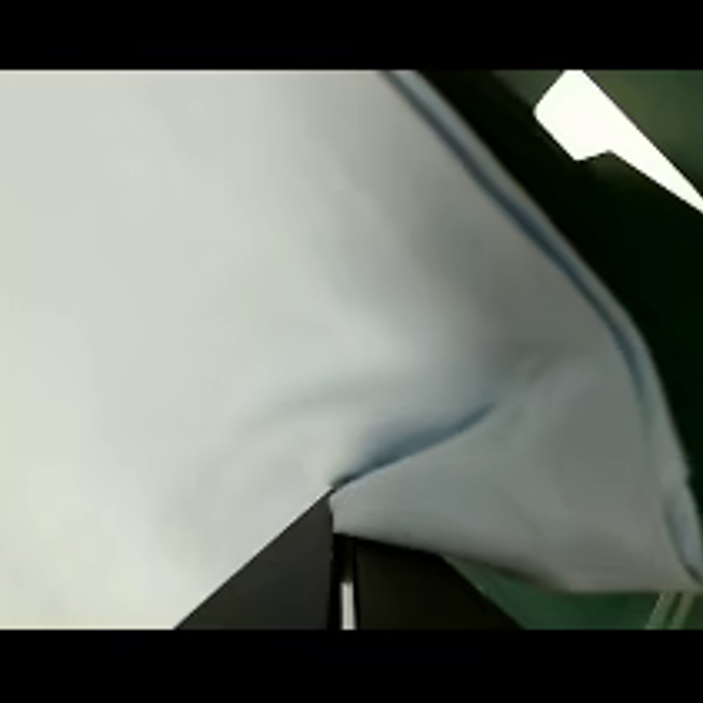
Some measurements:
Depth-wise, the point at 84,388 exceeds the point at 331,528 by 8.5 centimetres.
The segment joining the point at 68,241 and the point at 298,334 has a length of 6.8 centimetres.
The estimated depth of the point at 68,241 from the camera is 19.8 centimetres.
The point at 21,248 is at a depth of 20.8 centimetres.
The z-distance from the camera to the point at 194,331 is 19.4 centimetres.
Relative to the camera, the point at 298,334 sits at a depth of 18.2 centimetres.
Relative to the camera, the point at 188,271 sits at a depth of 18.5 centimetres.
